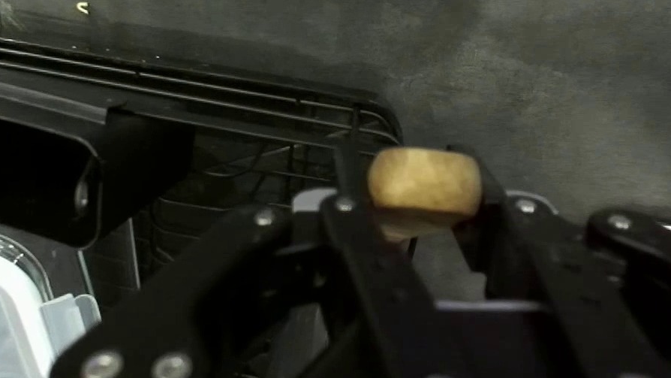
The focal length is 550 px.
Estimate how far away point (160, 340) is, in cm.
8.5
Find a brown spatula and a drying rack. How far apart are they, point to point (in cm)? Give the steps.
Brown spatula: pixel (425, 182), depth ≈ 13.2 cm
Drying rack: pixel (248, 94), depth ≈ 34.8 cm
Gap in the image plane ≈ 7.4 cm
Depth gap = 34.8 − 13.2 = 21.6 cm
Distance = √(gap in the image plane² + depth gap²) = √(7.4² + 21.6²) = 22.8 cm
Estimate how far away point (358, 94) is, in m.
0.365
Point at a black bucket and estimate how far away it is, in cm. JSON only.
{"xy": [44, 172], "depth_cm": 28.1}
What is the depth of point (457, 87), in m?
0.381
